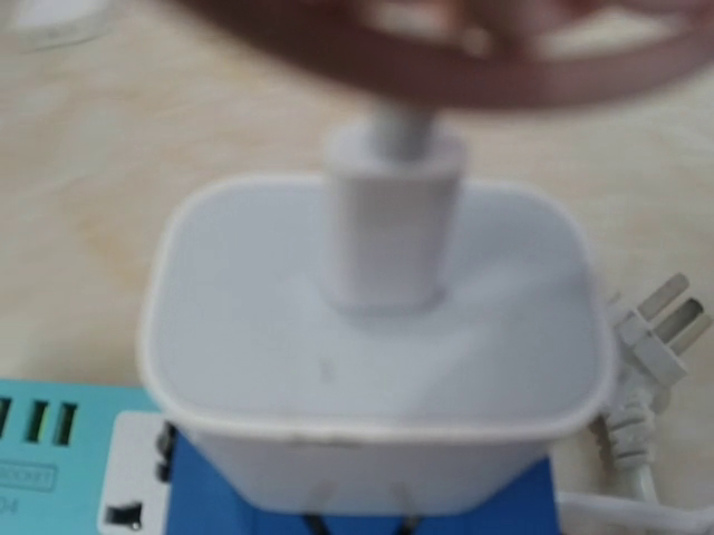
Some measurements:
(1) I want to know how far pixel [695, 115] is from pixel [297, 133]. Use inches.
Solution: 7.9 in.
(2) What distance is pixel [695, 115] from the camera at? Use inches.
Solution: 10.2 in.
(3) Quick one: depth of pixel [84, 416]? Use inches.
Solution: 5.8 in.
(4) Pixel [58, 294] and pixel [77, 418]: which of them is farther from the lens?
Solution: Pixel [58, 294].
